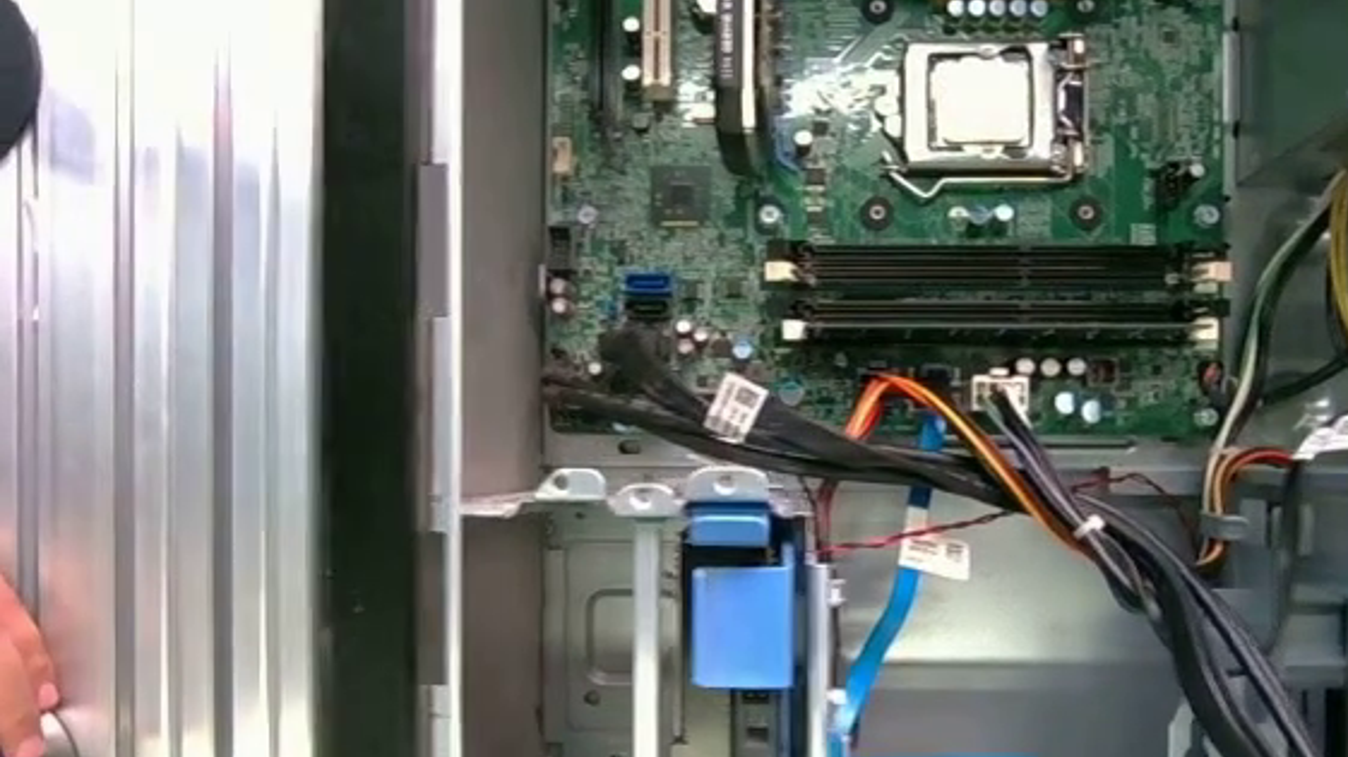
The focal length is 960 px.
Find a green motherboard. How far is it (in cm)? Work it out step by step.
Pixel: (883, 123)
Edge pixels: (551, 158), (1221, 158)
Apparent size = 1221 − 551 = 670 px
Physical size ≈ 24.1 cm
Distance = focal length × physical size ÷ apparent size = 960 × 24.1 ÷ 670 = 34.5 cm
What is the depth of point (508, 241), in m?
0.306
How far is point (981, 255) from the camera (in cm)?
33.5
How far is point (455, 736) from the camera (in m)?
0.199
